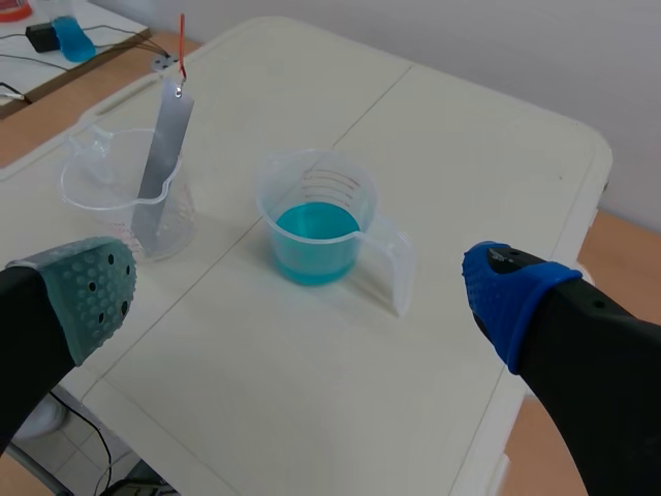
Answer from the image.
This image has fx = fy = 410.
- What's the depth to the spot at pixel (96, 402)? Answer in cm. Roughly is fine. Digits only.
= 29
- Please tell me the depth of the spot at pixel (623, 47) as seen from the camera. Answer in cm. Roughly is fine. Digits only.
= 52
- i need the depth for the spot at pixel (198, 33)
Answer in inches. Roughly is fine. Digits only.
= 37
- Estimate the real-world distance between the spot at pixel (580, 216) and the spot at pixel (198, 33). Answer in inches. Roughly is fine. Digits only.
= 36
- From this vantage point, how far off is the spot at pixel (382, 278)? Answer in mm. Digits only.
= 354
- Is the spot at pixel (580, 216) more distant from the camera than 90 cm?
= nope
